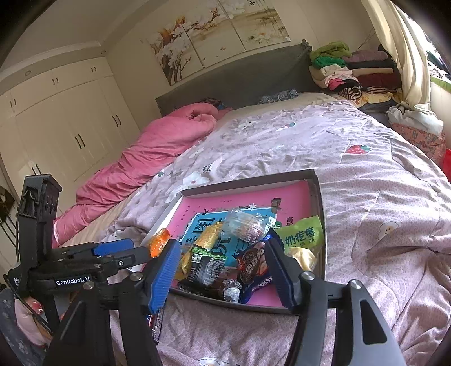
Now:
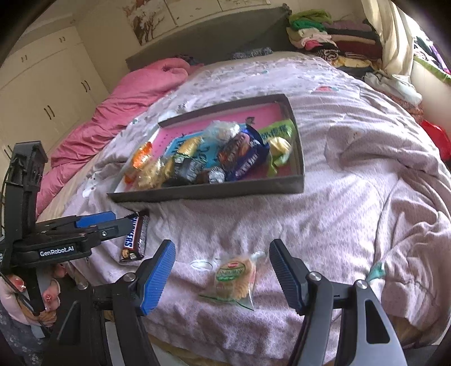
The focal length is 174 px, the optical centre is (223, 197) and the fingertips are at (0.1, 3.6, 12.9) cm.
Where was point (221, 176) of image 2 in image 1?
[236, 294]
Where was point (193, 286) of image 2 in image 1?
out of view
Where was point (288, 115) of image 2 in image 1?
[317, 199]
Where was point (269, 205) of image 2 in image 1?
[280, 327]
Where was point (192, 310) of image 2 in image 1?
out of view
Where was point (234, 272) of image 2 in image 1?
out of view
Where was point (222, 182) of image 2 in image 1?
[236, 302]
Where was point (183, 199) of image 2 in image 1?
[199, 301]
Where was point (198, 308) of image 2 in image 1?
out of view
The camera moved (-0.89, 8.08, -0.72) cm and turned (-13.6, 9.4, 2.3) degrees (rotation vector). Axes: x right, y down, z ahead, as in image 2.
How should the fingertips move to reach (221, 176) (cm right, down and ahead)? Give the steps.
Same point in image 1: (236, 294)
Lens distortion: too large to triangulate
Depth ≈ 18.2 cm
Right of the camera = (x - centre x) * depth / focal length = (221 - 223) * 18.2 / 174 = -0.2 cm
Down from the camera = (y - centre y) * depth / focal length = (176 - 197) * 18.2 / 174 = -2.2 cm
Offset = (right, down, depth) - fingertips = (-0.2, -2.2, 18.2) - (0.1, 3.6, 12.9) = (-0.3, -5.8, 5.3) cm
Would closing now pinch that exact spot? no
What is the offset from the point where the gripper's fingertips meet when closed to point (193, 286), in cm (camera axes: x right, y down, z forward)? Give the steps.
Same point in image 1: out of view, so can't triangulate
Depth ≈ 14.8 cm
Right of the camera ≈ -2.9 cm
Down from the camera ≈ 8.6 cm
Offset = (right, down, depth) - fingertips = (-2.9, 8.6, 14.8) - (0.1, 3.6, 12.9) = (-3.0, 5.0, 1.9) cm
Would closing now pinch that exact spot? no
